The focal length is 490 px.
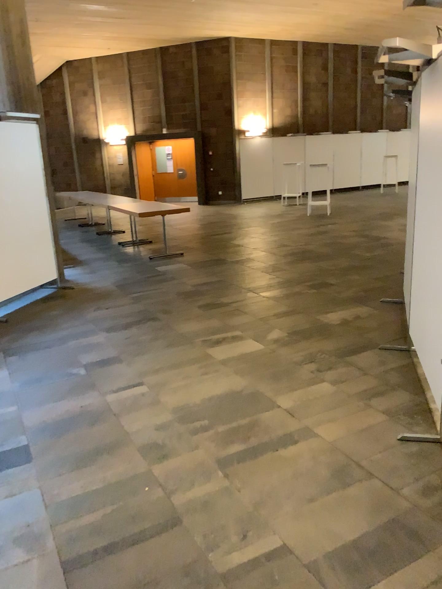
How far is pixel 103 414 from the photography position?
2998 millimetres

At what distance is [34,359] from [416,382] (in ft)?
9.31

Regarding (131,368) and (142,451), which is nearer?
(142,451)

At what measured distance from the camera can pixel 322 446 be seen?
8.37 feet

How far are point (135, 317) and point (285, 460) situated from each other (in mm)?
2625

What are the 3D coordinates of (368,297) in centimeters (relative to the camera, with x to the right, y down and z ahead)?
(148, 9, 489)

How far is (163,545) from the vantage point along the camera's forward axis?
1.96 metres

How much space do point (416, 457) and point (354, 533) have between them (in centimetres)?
62

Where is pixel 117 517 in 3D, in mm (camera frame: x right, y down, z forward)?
(-446, 998, 2123)

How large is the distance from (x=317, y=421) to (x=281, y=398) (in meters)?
0.34

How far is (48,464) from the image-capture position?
252 cm

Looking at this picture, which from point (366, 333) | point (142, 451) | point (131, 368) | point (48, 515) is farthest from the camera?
point (366, 333)

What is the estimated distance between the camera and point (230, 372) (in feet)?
11.4

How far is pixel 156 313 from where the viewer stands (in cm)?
485

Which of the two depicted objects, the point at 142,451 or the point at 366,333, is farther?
the point at 366,333

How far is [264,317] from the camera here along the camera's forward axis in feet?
14.9

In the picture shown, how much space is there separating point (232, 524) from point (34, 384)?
6.44 ft

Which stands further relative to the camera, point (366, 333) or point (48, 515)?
point (366, 333)

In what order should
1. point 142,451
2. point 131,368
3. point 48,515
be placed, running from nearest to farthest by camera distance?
point 48,515 < point 142,451 < point 131,368

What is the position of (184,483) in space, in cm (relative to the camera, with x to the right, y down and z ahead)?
(-17, 93, 233)

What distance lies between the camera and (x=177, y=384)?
132 inches

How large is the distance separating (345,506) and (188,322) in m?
2.64

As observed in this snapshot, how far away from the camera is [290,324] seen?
171 inches
